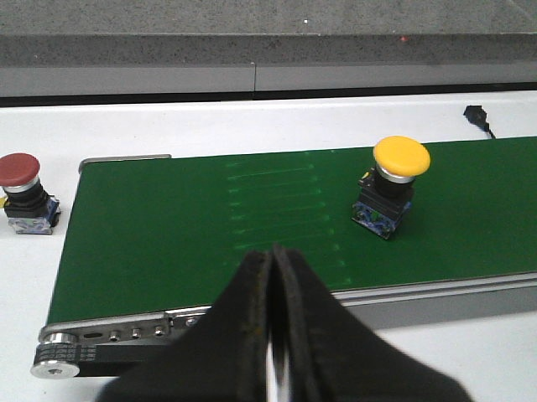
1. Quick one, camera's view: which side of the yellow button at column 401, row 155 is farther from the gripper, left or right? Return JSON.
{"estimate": "right"}
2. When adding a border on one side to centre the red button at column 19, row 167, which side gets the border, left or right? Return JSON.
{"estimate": "left"}
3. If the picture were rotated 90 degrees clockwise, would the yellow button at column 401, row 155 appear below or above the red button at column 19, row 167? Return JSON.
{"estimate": "below"}
